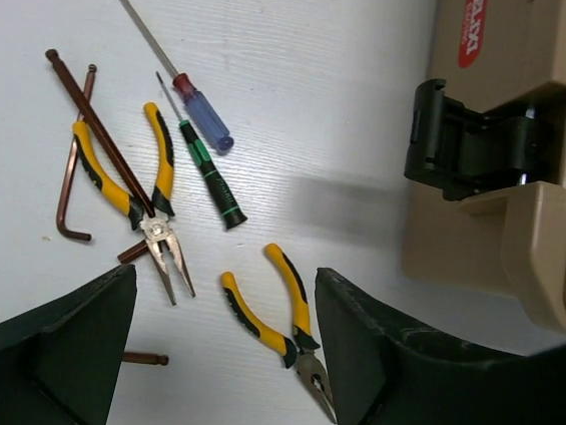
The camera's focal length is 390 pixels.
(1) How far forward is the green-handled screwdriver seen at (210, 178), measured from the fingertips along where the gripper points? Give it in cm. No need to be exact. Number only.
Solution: 16
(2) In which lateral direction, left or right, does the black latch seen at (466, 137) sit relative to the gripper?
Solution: right
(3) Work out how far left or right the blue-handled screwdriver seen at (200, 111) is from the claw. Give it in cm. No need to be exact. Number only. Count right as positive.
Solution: -3
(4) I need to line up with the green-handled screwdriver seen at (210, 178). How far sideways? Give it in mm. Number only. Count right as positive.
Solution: -18
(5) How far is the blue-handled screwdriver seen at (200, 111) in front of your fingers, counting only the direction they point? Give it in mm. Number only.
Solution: 204
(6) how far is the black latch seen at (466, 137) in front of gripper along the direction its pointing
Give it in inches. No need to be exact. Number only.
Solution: 4
